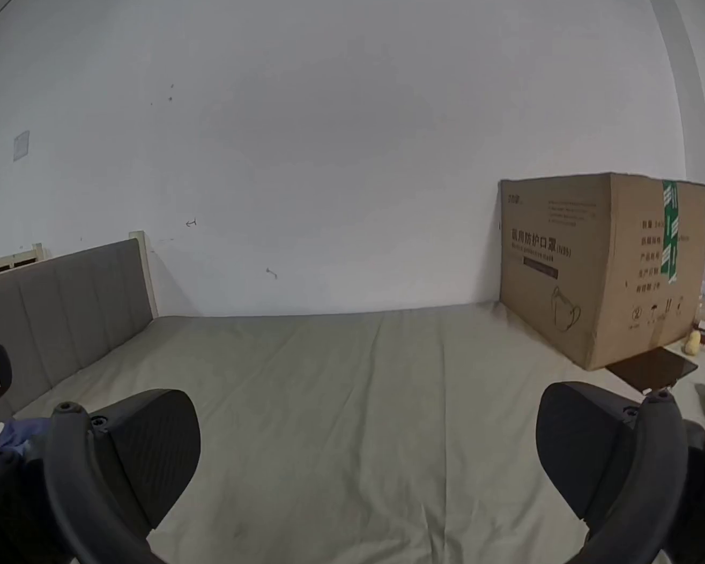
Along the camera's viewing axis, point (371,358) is 0.830 meters out.
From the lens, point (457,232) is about 1.137 meters away.
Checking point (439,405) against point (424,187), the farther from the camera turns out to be point (424,187).
